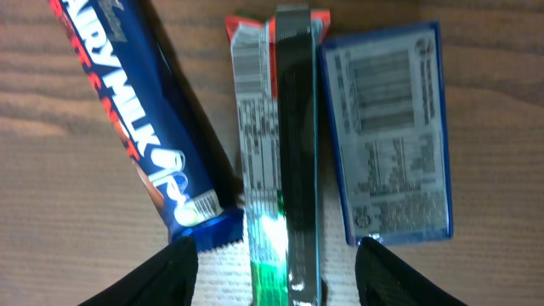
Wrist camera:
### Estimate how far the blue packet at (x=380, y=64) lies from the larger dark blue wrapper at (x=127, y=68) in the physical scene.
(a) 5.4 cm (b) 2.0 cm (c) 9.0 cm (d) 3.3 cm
(c)

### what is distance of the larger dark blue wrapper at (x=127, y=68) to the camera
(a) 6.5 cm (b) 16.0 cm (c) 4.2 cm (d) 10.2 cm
(d)

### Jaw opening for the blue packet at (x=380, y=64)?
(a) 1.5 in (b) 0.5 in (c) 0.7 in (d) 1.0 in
(a)

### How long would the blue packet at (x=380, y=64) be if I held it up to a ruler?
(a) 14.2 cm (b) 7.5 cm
(b)

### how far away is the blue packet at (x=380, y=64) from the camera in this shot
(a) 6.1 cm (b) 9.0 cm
(b)

